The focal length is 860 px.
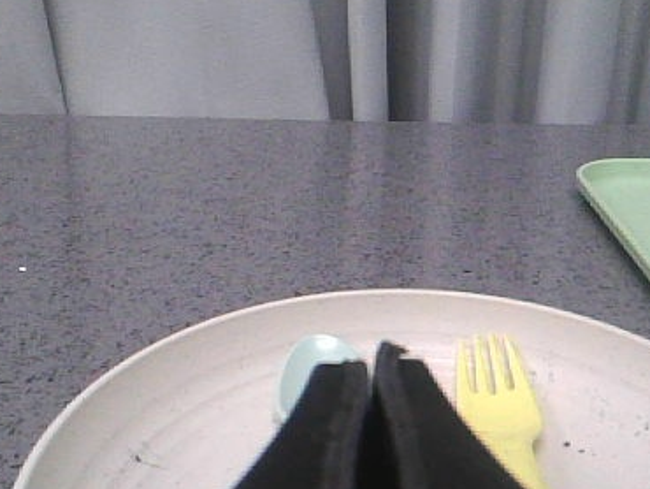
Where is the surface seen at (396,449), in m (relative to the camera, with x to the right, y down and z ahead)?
(0.008, 0.023, 0.095)

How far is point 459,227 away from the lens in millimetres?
440

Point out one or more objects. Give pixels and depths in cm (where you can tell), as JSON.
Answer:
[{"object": "yellow fork", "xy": [503, 405], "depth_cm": 27.5}, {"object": "pale blue spoon", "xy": [299, 366]}]

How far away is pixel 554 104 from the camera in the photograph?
0.642 metres

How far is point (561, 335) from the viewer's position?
11.55 inches

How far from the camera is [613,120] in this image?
66.2cm

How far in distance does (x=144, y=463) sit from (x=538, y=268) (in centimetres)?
21.2

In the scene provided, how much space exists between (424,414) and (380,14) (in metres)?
0.547

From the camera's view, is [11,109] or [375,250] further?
[11,109]

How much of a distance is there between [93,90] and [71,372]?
377 mm

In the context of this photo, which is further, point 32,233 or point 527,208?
point 527,208

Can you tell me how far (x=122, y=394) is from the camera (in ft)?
0.843

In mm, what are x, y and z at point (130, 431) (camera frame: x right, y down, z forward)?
(-56, 54, 256)

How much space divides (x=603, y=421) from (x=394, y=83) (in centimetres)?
42.1

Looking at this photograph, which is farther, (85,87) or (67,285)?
(85,87)

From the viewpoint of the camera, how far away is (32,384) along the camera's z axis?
1.006 feet

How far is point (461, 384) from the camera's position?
28.7cm

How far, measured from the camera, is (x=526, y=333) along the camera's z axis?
30.0cm
